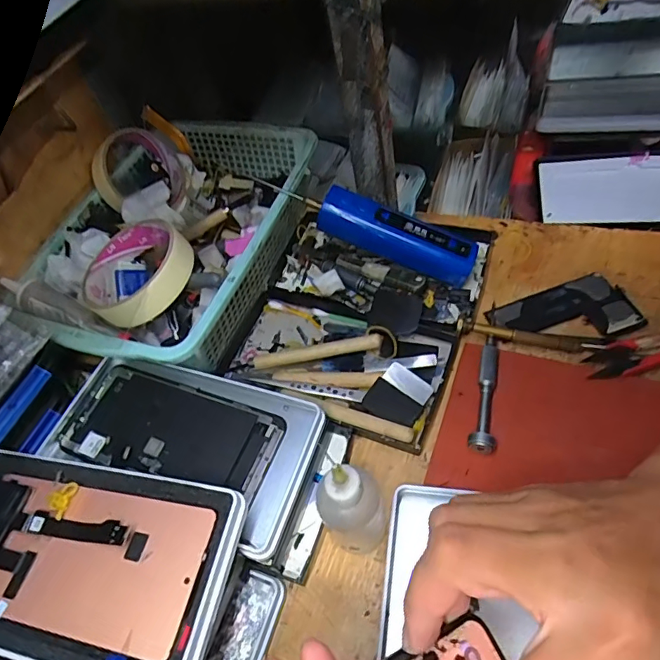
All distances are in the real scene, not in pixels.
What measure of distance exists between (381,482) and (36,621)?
0.21m

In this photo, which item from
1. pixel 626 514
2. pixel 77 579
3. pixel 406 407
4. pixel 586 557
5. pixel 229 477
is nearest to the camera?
pixel 586 557

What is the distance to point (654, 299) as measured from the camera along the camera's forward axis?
14.58 inches

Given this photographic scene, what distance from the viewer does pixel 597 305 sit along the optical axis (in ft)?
1.21

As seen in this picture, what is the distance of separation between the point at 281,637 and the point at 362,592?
0.179 feet

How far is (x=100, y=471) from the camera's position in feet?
0.97

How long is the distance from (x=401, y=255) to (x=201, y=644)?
11.60 inches

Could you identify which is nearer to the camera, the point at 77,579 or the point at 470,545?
the point at 470,545

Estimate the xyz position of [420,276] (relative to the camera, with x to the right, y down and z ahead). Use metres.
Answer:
(0.074, -0.044, 0.404)

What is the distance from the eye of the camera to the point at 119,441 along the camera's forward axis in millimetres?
344

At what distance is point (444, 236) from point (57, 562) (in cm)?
33.5

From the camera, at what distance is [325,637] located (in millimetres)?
287

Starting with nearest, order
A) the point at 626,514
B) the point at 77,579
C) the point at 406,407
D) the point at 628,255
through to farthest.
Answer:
the point at 626,514 < the point at 77,579 < the point at 406,407 < the point at 628,255

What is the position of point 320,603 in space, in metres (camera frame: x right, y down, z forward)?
(-0.006, 0.166, 0.298)

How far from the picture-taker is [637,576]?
0.573 feet

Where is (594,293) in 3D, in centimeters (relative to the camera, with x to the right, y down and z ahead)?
(20.3, -2.8, 37.6)

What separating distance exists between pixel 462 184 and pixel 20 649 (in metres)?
0.59

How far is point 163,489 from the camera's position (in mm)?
283

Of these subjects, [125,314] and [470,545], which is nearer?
[470,545]

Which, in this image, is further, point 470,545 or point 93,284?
point 93,284

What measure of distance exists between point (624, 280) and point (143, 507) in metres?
0.38

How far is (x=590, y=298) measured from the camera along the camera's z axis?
0.37 meters

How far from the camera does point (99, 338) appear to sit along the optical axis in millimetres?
350
